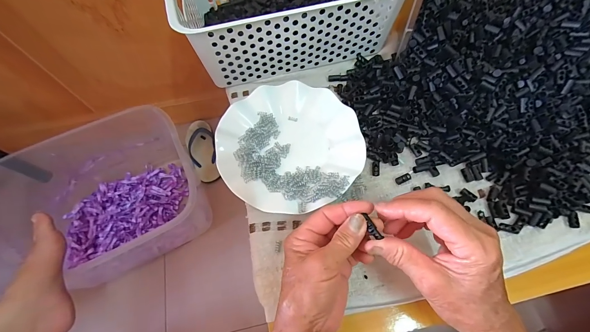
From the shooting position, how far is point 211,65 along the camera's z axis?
35.5 cm

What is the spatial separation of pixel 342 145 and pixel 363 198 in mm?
73

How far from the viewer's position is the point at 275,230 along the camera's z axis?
31.6cm

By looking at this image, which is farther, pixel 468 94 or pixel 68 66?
pixel 68 66

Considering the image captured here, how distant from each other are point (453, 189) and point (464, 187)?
0.47 inches

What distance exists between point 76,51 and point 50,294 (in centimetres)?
54.0

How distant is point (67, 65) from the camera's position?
0.65 m

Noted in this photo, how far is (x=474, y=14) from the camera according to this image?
0.34 metres

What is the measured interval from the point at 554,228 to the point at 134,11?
0.82 metres

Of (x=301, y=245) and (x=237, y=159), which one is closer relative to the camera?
(x=301, y=245)

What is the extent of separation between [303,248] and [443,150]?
224 millimetres

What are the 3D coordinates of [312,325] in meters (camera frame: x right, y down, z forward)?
(0.015, 0.133, 0.221)

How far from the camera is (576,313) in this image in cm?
85.6

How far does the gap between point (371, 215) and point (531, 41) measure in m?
0.32

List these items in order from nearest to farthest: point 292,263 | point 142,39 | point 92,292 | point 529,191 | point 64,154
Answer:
point 292,263, point 529,191, point 142,39, point 92,292, point 64,154

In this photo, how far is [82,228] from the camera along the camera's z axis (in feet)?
2.51

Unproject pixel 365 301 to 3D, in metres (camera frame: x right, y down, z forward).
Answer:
(0.075, 0.144, 0.282)

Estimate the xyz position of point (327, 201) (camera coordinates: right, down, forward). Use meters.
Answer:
(0.038, 0.041, 0.305)

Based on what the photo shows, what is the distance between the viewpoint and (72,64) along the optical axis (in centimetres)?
65.3

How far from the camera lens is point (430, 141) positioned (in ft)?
1.16

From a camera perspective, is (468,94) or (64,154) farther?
(64,154)

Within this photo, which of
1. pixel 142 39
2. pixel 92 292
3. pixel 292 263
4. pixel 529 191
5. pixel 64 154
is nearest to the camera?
pixel 292 263

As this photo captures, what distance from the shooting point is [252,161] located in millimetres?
339
